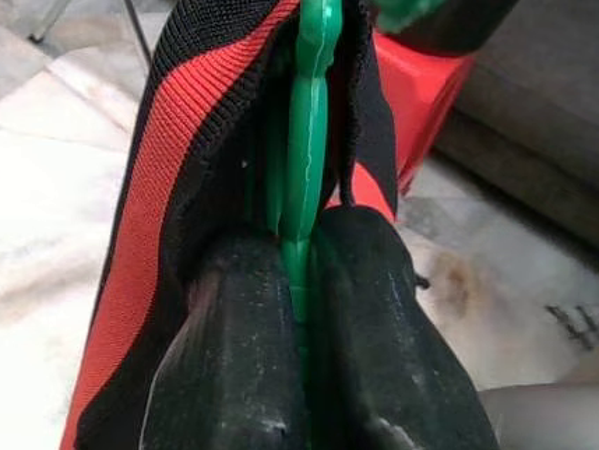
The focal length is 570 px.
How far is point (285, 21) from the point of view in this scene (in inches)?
3.31

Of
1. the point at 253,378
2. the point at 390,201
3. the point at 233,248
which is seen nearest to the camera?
the point at 253,378

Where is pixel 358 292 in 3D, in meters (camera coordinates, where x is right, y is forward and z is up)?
(0.007, 0.071, -0.008)

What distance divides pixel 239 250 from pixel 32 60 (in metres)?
1.349

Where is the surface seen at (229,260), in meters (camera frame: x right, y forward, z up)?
(-0.009, 0.076, -0.005)

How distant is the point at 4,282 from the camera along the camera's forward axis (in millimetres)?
908

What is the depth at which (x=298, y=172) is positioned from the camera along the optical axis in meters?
0.086

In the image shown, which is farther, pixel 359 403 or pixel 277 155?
pixel 277 155

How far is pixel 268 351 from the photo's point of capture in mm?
62

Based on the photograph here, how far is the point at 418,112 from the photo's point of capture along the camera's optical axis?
3.090 feet

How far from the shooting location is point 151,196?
0.098 meters

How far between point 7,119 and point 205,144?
1189mm

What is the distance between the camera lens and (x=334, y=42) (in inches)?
3.15

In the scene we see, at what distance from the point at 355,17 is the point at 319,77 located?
1.2cm

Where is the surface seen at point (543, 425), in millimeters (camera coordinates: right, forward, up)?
(160, 390, -132)

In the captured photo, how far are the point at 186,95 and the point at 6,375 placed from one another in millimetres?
886

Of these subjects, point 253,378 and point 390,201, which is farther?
point 390,201

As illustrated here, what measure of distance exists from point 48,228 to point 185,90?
99.8cm

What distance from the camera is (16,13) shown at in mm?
1304

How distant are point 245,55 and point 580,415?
376 mm

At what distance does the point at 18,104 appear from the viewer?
1141mm

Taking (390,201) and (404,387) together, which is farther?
(390,201)

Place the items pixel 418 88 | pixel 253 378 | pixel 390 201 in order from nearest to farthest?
pixel 253 378, pixel 390 201, pixel 418 88
